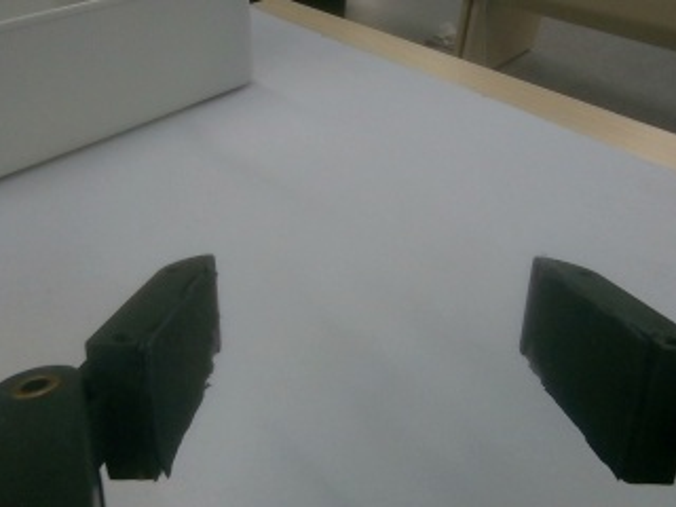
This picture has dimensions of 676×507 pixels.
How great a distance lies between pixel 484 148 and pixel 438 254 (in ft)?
0.401

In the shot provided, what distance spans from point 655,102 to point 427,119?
1.860 meters

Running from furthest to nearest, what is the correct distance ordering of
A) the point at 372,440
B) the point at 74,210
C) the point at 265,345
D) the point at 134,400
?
the point at 74,210 > the point at 265,345 > the point at 372,440 > the point at 134,400

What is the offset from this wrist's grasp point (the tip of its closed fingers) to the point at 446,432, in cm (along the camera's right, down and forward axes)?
(3.9, 6.8, 7.9)

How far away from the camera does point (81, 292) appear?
0.243m

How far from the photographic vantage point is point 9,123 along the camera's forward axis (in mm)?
291

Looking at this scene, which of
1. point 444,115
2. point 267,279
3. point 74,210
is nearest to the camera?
point 267,279

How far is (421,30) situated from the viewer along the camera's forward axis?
2065 millimetres

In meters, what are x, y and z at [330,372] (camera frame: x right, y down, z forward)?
(-0.003, 0.055, 0.210)

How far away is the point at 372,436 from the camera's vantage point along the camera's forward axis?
19.0 cm

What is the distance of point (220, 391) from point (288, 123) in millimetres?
231

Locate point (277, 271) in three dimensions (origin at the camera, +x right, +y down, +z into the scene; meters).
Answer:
(-0.033, 0.010, 0.254)

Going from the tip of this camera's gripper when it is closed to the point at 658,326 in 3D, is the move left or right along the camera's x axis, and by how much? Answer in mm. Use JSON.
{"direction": "right", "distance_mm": 43}

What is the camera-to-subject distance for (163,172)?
31.9 centimetres

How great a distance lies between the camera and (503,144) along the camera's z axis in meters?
0.345

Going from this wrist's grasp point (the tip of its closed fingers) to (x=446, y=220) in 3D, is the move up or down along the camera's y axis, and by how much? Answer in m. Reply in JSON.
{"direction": "up", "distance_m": 0.027}

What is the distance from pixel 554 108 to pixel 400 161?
0.192 m

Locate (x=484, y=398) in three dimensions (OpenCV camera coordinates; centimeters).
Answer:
(6.4, 6.3, 20.2)

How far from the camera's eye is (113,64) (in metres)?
0.315

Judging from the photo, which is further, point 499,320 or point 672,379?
point 499,320

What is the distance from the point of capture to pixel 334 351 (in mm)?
217

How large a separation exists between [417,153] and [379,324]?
0.158 m

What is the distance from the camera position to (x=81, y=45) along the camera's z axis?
0.295 m

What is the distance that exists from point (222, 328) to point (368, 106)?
0.240 metres

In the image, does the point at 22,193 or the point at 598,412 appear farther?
the point at 22,193

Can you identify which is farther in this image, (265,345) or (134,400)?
(265,345)

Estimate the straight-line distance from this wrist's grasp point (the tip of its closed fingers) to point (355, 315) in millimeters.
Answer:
123
